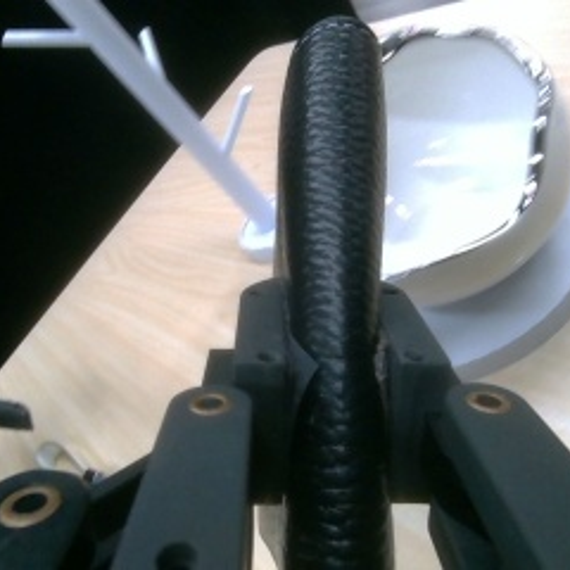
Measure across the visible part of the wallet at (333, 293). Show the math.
Physical size ≈ 1.5 cm
Edges: (289, 294), (379, 293)
Apparent size = √((379 - 289)² + (294 - 293)²) = 90 px
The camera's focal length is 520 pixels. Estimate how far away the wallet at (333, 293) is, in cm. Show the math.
Depth = focal length · physical size / apparent size = 520 · 1.5 / 90 = 8.7 cm
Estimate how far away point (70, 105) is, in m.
0.820
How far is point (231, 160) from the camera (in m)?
0.358
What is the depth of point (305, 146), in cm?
9.5
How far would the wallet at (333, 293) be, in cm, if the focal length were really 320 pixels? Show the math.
Depth = focal length · physical size / apparent size = 320 · 1.5 / 90 = 5.3 cm
